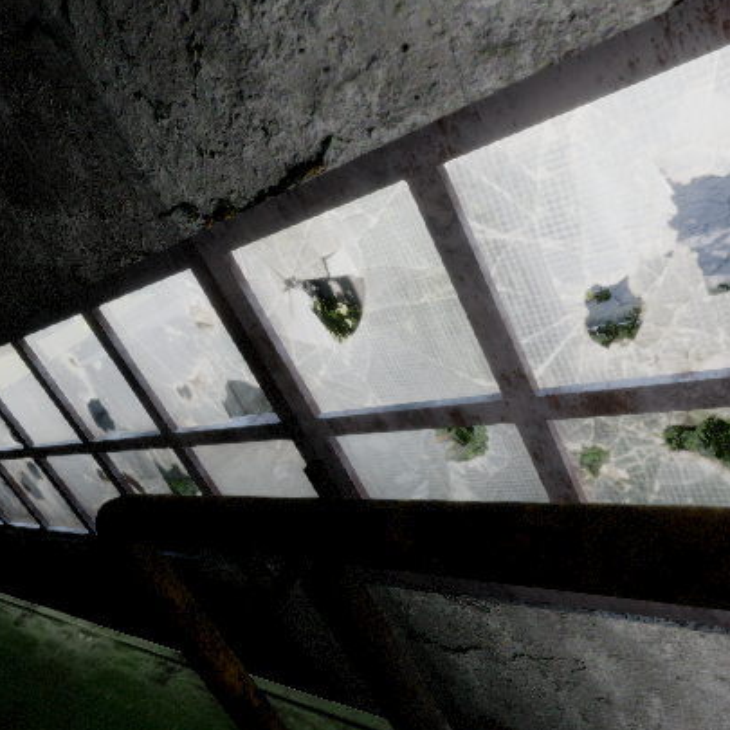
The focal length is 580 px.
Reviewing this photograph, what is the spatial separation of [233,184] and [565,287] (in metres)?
12.2

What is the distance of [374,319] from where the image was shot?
56.4ft

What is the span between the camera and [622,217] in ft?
51.8

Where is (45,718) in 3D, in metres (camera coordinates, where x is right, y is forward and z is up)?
(-1.93, 3.62, -2.11)

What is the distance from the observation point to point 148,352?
12485mm

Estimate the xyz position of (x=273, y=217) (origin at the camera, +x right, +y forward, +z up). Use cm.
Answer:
(-43, 262, 70)

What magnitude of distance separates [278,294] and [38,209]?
12246mm

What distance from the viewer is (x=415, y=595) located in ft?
12.2

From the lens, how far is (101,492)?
49.7 ft

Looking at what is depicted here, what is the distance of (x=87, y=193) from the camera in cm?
312

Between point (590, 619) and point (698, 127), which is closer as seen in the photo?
point (590, 619)

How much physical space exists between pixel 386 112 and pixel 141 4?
118 centimetres

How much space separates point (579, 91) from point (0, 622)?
5738 millimetres

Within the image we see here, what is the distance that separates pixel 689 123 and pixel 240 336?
22.5 meters

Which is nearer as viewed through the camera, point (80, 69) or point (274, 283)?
point (80, 69)

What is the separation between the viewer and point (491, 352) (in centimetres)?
245

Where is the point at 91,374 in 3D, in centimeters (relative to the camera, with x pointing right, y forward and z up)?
(-631, 1319, -14)

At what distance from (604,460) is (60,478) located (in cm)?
671

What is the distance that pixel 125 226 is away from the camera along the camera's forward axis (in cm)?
312

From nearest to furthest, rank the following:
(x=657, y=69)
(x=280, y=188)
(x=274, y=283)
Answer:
(x=657, y=69) → (x=280, y=188) → (x=274, y=283)

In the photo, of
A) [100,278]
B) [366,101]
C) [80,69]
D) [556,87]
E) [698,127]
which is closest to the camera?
[556,87]

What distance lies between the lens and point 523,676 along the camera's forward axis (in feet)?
11.9

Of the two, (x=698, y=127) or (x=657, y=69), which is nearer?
(x=657, y=69)
